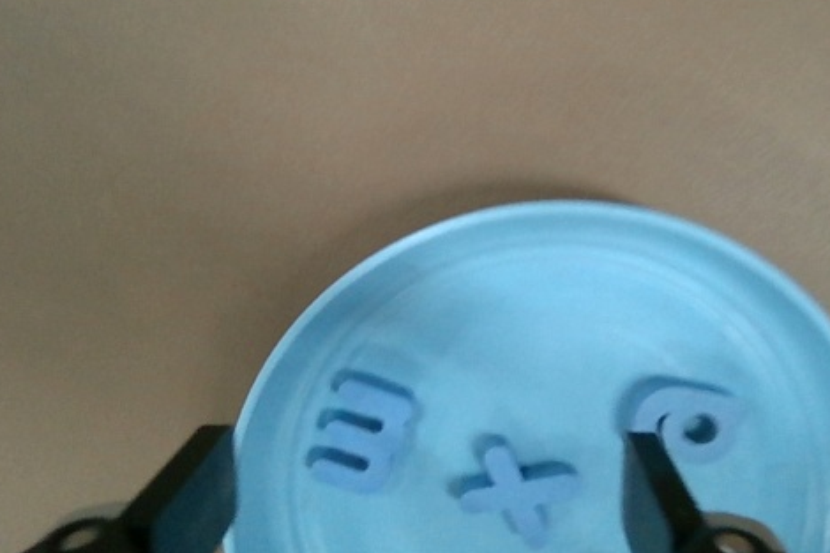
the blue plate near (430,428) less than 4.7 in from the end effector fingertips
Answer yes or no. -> Yes
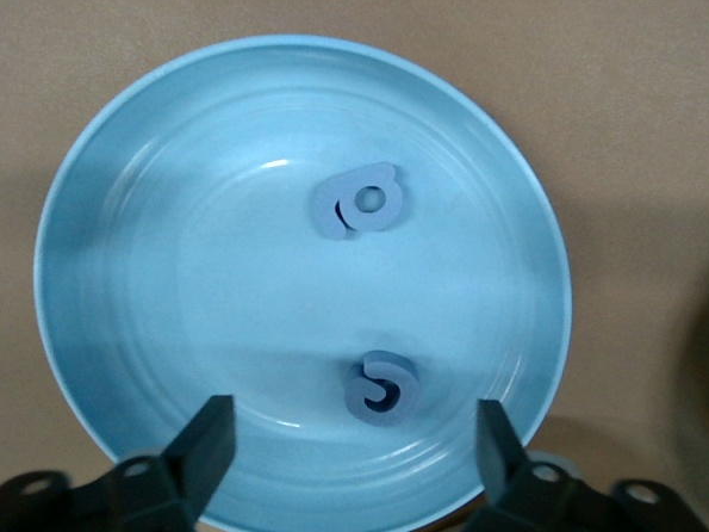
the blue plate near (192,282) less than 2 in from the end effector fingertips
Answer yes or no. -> No
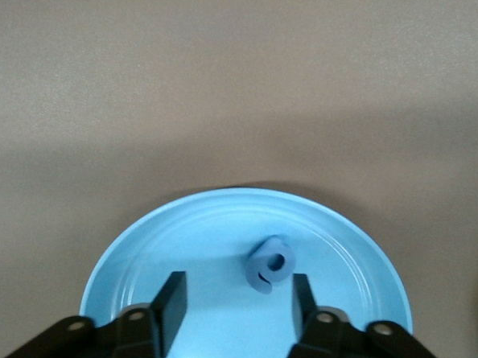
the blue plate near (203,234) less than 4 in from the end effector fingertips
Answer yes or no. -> Yes
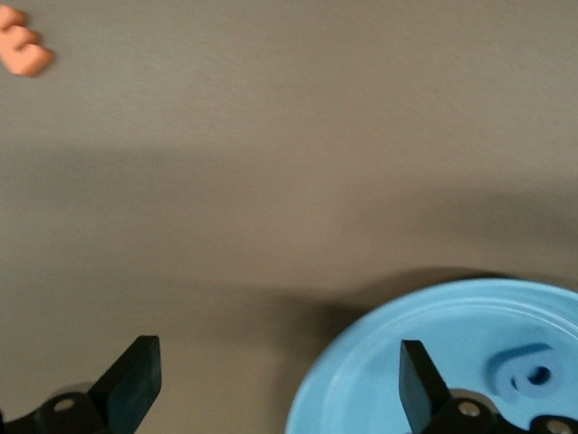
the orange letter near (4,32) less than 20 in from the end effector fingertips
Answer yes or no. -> Yes
